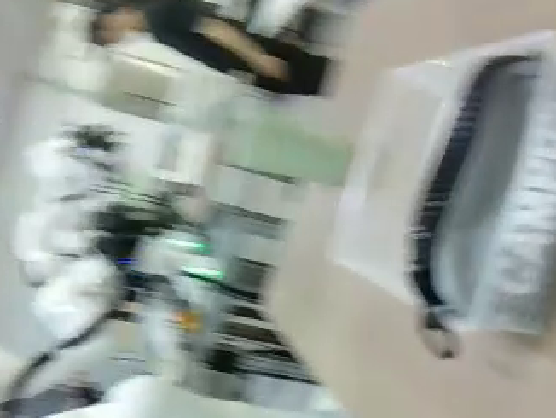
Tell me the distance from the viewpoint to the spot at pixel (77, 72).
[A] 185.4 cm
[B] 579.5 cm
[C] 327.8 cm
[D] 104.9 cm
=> [B]
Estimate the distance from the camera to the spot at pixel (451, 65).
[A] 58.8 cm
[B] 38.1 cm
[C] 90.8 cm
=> [A]
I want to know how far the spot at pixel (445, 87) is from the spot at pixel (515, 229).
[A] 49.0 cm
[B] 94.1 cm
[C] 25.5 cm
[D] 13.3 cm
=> [C]
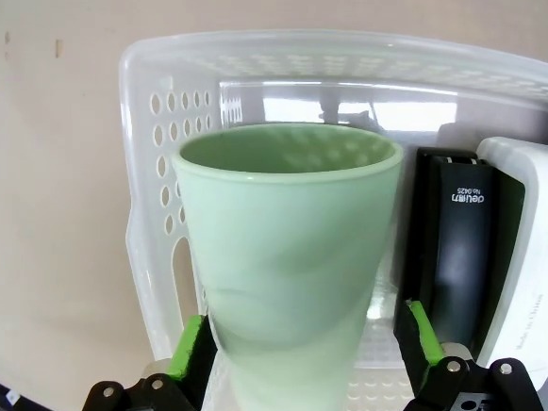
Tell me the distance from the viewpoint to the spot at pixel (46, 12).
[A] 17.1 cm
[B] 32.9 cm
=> [A]
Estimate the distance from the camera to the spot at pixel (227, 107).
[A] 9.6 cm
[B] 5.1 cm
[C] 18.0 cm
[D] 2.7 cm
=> [C]
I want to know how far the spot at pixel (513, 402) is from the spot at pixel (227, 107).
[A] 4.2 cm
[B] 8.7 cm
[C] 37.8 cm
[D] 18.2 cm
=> [D]
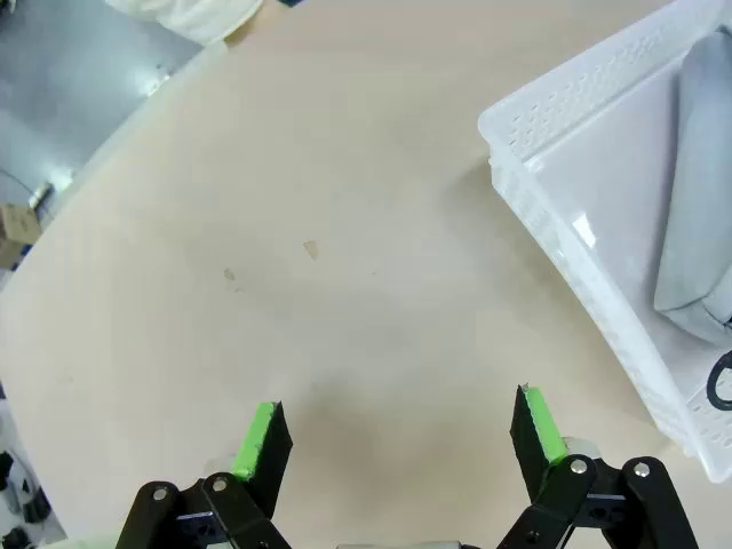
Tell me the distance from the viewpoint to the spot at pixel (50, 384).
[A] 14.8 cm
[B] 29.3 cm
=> [B]
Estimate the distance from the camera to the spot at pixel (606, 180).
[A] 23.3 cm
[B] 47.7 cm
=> [A]
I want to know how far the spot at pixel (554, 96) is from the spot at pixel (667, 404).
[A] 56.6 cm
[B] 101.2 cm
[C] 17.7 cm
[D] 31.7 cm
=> [C]
